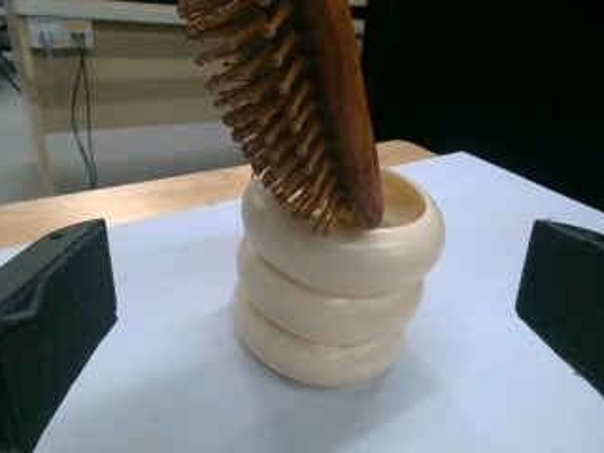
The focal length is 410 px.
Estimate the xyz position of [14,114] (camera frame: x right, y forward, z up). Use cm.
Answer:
(-168.2, 225.8, 65.8)

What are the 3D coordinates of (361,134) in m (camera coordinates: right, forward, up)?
(0.018, 0.125, 0.028)

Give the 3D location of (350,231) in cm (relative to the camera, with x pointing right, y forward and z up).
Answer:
(2.0, 17.7, -0.2)

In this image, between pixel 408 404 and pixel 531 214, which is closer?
pixel 408 404

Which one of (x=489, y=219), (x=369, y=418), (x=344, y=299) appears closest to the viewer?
(x=344, y=299)

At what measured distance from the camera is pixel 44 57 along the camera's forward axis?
1.17 meters

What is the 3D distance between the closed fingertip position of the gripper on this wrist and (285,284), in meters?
0.09

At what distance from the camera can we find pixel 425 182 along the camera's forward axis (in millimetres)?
485

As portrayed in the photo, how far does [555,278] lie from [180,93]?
1.54 meters

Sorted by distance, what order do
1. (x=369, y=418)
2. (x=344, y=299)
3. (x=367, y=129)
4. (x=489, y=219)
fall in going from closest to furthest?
(x=367, y=129) → (x=344, y=299) → (x=369, y=418) → (x=489, y=219)

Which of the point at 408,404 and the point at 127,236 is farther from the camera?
the point at 127,236

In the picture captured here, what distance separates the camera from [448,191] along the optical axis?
0.47 meters

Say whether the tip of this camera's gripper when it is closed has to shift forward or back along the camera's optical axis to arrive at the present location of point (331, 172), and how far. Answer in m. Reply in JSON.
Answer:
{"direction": "forward", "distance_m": 0.032}

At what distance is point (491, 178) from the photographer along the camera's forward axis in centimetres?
52.2

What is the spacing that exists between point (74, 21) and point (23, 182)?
835mm

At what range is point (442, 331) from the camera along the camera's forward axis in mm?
277

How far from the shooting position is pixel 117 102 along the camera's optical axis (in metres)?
1.35

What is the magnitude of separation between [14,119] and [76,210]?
2.40 m

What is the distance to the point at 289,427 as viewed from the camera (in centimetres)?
20.0

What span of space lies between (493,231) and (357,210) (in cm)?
30.4

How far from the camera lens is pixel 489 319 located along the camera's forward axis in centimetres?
29.6

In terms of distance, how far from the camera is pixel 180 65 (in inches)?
55.53

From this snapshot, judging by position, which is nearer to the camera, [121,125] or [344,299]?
[344,299]

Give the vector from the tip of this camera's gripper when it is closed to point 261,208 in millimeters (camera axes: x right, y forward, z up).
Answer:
(-21, 78, 10)

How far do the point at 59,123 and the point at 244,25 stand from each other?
145.4cm

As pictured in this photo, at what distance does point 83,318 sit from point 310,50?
0.08 m

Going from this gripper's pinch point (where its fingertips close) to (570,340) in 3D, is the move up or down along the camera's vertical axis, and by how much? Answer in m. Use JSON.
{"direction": "down", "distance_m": 0.021}
